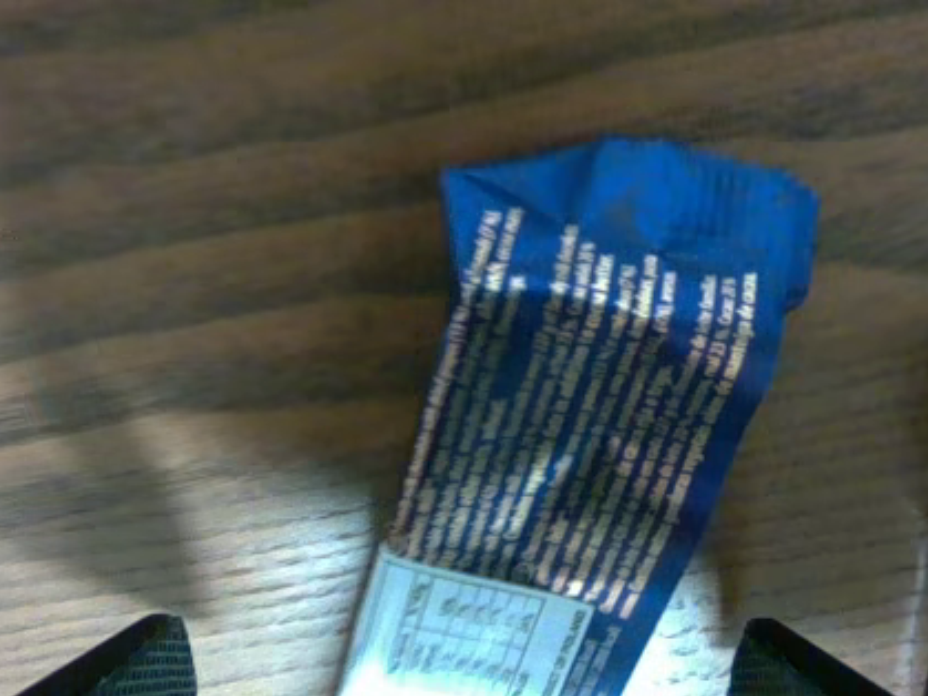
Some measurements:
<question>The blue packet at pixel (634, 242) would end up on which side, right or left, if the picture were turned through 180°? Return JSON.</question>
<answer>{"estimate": "left"}</answer>
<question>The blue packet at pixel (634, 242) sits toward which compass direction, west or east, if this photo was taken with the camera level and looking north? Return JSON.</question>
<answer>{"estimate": "east"}</answer>
